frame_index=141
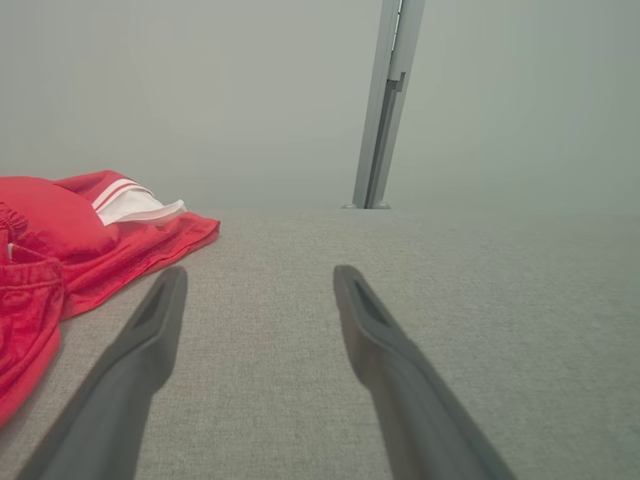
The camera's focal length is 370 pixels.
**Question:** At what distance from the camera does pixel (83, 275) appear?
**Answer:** 10.2 in, roughly.

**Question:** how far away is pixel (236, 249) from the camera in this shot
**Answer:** Estimated at 13.9 in.

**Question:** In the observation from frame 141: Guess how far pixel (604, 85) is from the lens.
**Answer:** The depth is 30.2 in.

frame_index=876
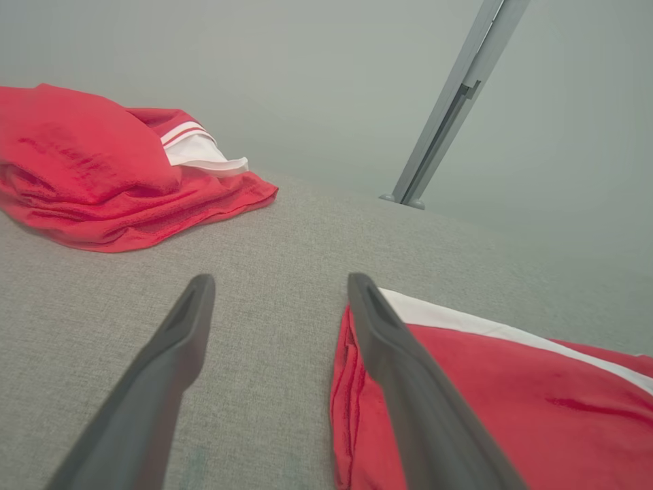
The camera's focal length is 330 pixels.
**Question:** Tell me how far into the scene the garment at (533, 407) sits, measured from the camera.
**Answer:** It's about 8.9 in away.

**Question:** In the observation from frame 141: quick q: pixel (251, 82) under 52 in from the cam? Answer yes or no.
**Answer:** yes

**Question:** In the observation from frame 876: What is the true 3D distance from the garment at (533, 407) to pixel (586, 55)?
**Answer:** It comes to 26.3 in.

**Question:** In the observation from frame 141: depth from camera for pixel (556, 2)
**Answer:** 26.5 in.

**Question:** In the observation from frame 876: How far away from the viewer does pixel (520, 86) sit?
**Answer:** Roughly 25.5 in.

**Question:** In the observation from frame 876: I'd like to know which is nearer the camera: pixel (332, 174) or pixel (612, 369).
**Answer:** Pixel (612, 369).

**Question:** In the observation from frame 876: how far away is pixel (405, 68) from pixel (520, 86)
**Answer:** roughly 8.6 in

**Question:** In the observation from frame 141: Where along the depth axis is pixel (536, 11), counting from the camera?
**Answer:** Pixel (536, 11) sits about 26.6 in away.

